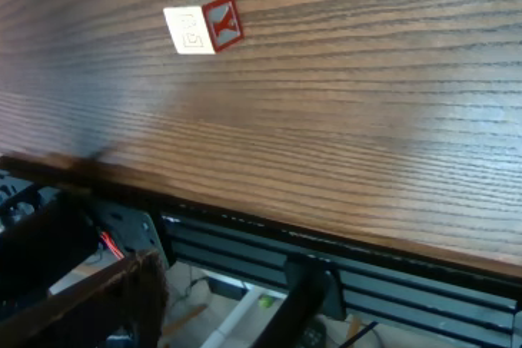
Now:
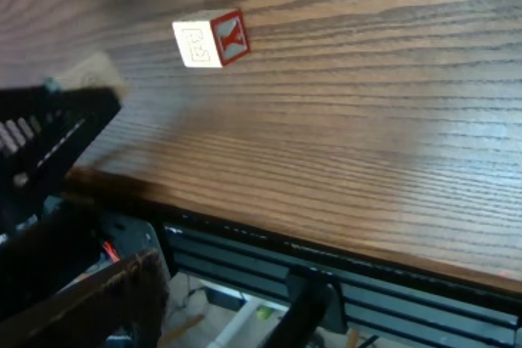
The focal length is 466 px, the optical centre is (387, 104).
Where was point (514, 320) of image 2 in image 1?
[512, 304]
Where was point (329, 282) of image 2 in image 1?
[327, 270]
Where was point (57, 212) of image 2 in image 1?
[55, 203]
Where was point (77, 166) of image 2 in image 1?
[73, 157]
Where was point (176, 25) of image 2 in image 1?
[168, 11]
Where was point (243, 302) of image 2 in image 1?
[245, 291]
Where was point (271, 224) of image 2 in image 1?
[268, 212]
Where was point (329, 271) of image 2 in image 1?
[327, 258]
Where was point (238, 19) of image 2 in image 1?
[230, 4]
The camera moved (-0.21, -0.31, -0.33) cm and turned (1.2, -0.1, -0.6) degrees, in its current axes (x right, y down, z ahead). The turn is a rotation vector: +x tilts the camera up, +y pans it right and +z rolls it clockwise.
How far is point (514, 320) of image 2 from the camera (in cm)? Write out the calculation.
In image 1: (512, 304)
Lens distortion: small
Corrected for the turn = (512, 304) rotated by (-1.2, 0.1, 0.6) degrees = (512, 317)
Shift in y = 317 - 320 = -3 px, too small to triangulate
Depth ≈ 29.2 cm
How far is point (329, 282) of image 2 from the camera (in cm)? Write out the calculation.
In image 1: (327, 270)
Lens distortion: small
Corrected for the turn = (327, 270) rotated by (-1.2, 0.1, 0.6) degrees = (326, 280)
Shift in x = 326 - 329 = -3 px, too small to triangulate
Depth ≈ 34.4 cm
